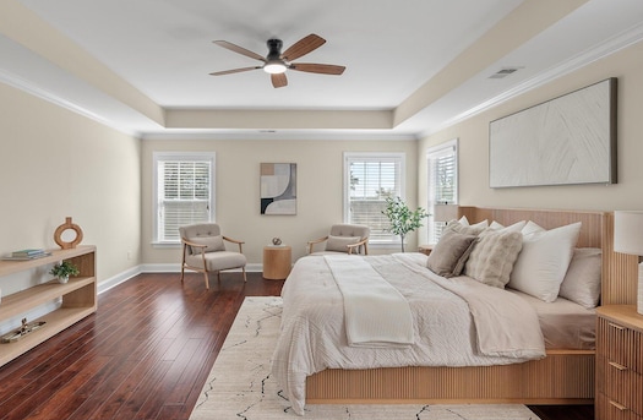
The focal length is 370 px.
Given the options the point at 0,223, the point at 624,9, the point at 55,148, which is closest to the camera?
the point at 624,9

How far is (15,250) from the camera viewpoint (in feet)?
11.9

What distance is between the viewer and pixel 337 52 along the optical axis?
3802mm

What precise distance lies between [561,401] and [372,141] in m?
5.12

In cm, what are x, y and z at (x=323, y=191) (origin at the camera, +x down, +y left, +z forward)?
(-34, -3, 696)

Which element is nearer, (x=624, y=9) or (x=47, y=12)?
(x=624, y=9)

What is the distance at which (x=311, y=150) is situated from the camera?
6.92 m

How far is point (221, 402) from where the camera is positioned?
8.17 ft

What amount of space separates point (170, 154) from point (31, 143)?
2.97m

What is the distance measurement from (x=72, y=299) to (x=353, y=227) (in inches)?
167

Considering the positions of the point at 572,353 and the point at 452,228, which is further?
the point at 452,228

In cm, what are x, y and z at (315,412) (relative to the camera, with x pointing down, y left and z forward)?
(129, 4, 241)

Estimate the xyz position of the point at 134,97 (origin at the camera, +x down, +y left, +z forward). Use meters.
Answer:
(-1.49, 2.48, 4.83)

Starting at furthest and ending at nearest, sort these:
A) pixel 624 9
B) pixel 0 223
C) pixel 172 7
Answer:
1. pixel 0 223
2. pixel 172 7
3. pixel 624 9

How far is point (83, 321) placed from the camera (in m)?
4.07

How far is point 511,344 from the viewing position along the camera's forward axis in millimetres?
2468

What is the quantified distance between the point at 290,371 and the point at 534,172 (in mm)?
2974

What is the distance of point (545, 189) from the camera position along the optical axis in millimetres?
3623

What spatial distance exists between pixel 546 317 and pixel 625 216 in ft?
2.64

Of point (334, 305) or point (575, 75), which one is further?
point (575, 75)

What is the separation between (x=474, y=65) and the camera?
3603 mm

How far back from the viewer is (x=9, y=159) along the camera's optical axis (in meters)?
3.52

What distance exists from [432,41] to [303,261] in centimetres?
256
